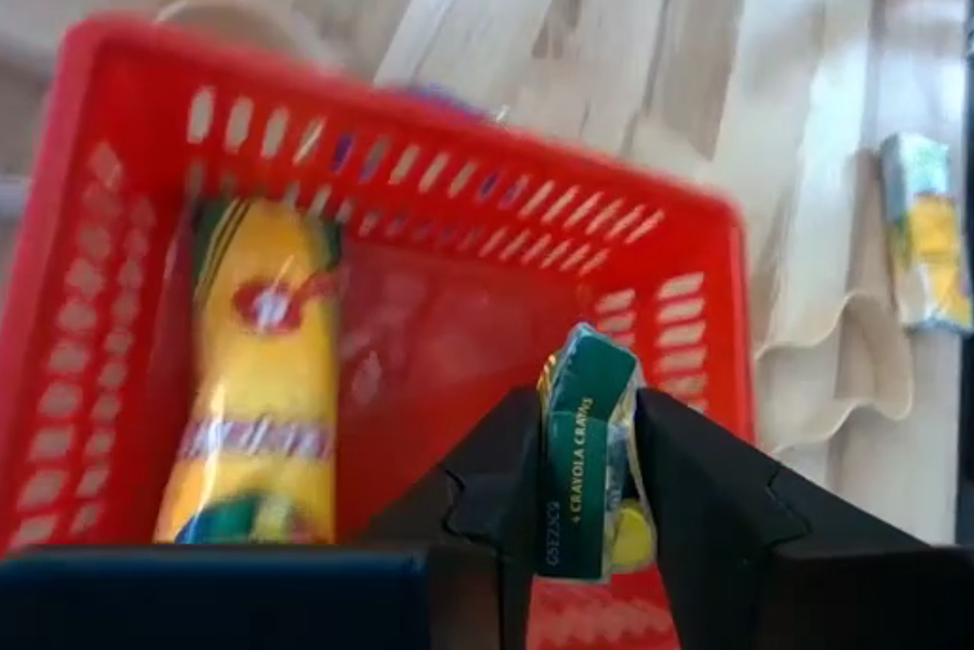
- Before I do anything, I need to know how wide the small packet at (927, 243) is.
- 1.3 inches
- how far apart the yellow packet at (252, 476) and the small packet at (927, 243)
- 11.9 inches
